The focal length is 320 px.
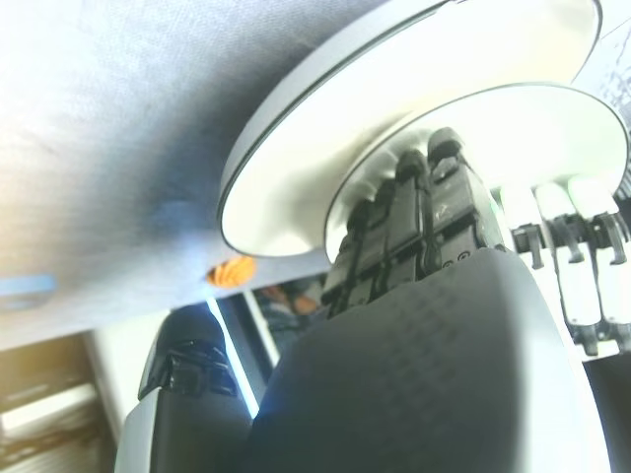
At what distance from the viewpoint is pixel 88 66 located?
81 millimetres

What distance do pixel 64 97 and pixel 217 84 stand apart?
0.136 feet

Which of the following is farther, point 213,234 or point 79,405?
point 79,405

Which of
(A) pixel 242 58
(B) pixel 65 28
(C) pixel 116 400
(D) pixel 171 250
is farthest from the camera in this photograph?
(C) pixel 116 400

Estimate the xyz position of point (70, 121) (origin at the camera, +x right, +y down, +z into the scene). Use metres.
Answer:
(-0.077, -0.038, 0.092)

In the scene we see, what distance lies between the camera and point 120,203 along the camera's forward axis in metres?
0.14

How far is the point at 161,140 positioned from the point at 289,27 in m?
0.06

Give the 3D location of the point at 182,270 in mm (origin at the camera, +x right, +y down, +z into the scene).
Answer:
(-114, 14, 240)

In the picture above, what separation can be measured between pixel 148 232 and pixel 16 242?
0.05 metres

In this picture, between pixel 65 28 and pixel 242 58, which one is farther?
pixel 242 58

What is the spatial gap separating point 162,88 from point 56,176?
0.162 ft

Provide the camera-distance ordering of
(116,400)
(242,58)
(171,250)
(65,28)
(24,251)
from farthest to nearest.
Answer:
(116,400)
(171,250)
(24,251)
(242,58)
(65,28)

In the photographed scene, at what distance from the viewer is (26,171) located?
0.10 m

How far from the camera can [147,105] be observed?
100 mm

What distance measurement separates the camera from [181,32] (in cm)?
8.5

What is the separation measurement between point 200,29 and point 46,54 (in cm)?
3.7

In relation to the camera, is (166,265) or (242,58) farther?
(166,265)

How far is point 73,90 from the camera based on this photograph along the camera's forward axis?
0.09 metres

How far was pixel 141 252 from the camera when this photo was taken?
184mm

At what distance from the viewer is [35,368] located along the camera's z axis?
1.763ft

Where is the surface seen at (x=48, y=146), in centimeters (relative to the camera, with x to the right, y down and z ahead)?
(-8.7, -3.2, 9.6)

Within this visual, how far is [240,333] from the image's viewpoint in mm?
580

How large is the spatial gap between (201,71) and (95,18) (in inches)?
1.16
